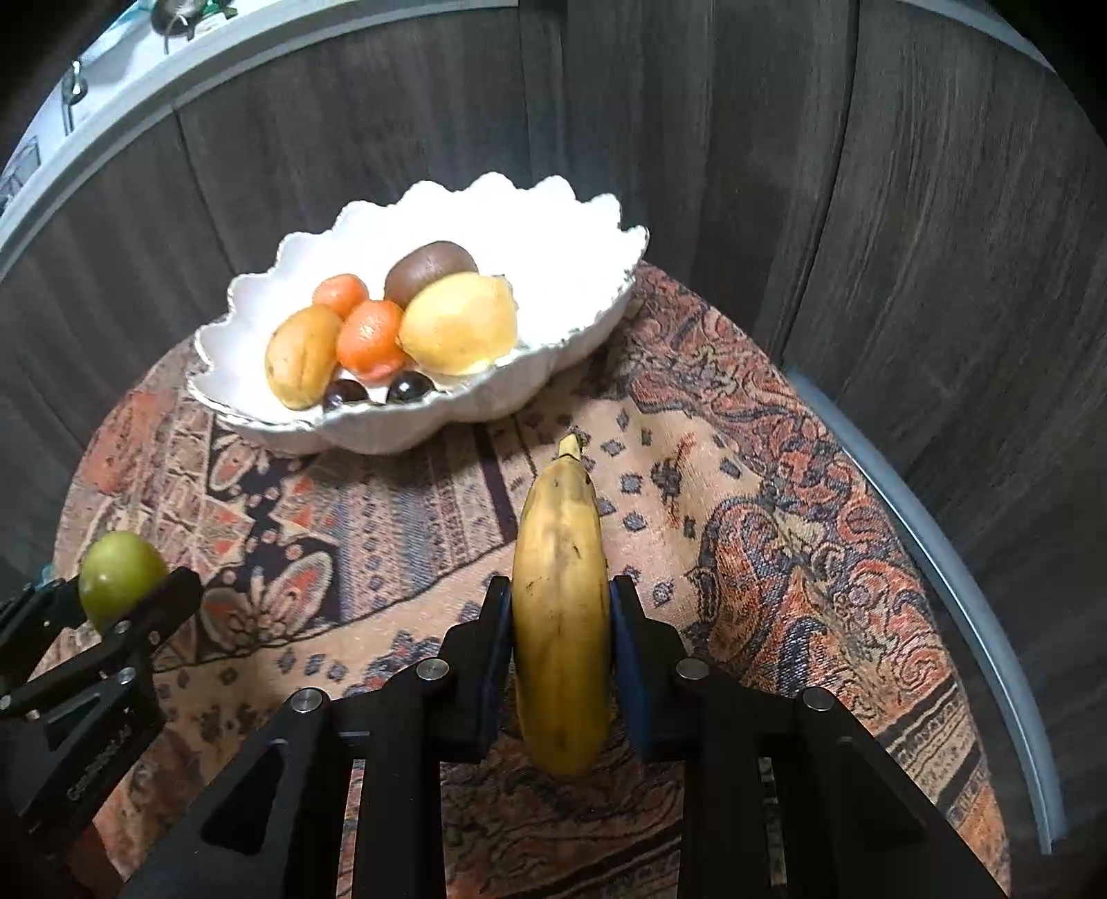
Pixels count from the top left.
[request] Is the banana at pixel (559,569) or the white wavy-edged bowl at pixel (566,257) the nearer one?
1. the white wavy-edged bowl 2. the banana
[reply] 2
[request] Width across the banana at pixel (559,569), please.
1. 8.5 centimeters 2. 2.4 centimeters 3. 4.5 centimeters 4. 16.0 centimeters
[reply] 2
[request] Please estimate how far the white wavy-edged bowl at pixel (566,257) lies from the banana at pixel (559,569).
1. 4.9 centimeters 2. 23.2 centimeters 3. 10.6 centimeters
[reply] 2
